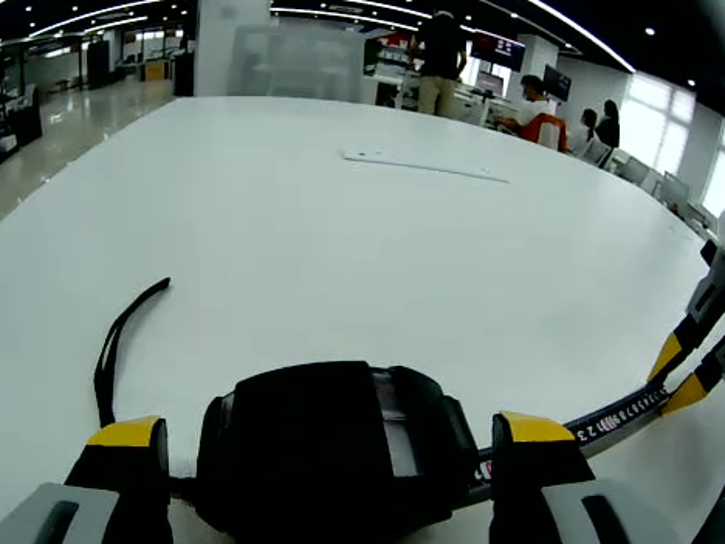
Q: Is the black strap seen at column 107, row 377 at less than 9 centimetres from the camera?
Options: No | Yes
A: No
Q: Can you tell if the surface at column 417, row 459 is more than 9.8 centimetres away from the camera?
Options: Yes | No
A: No
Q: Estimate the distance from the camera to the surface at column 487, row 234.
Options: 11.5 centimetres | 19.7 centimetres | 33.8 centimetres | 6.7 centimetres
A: 33.8 centimetres
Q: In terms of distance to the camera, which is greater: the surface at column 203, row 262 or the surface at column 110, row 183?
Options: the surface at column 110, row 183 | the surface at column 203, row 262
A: the surface at column 110, row 183
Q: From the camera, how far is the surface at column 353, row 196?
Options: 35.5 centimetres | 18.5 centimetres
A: 35.5 centimetres
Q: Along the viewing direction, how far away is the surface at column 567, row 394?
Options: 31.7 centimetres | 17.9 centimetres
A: 17.9 centimetres
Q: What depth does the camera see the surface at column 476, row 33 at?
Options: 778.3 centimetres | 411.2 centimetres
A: 411.2 centimetres
